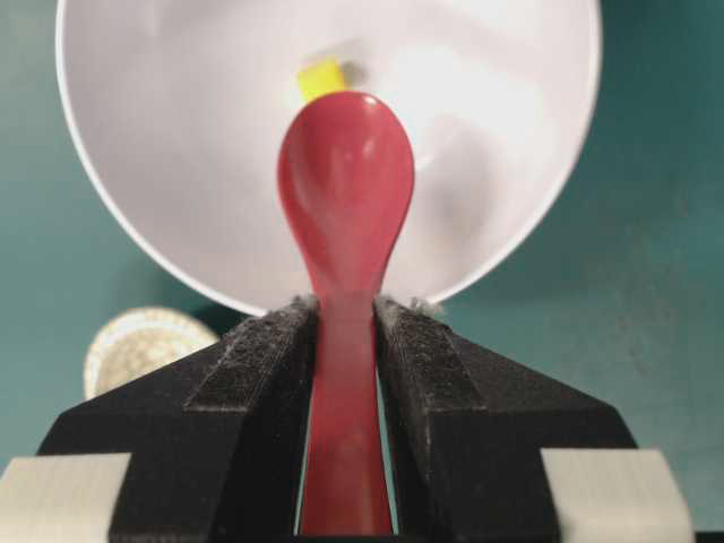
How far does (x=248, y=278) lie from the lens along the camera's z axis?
0.217 m

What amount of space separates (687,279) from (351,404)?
0.560 ft

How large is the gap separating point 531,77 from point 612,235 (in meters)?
0.076

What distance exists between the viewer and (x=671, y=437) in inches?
11.22

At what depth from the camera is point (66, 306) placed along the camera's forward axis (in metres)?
0.311

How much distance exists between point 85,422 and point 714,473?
0.272 meters

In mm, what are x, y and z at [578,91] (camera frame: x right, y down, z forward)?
(60, -52, 199)

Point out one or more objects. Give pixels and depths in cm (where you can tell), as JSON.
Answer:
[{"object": "block", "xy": [320, 76], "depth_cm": 23.1}, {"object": "scoop", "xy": [346, 170]}]

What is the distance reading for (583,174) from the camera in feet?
0.858

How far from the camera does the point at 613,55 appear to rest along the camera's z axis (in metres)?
0.249

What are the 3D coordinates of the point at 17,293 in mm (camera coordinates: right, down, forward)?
(-145, 5, 313)

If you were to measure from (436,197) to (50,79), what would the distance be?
0.160 metres

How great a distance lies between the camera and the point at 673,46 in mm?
245

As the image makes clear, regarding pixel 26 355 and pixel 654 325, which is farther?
pixel 26 355

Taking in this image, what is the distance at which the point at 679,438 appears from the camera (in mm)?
285

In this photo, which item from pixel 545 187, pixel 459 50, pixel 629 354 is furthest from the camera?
pixel 629 354

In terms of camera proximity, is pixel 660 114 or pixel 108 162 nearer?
pixel 108 162

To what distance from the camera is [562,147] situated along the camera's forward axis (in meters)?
0.200
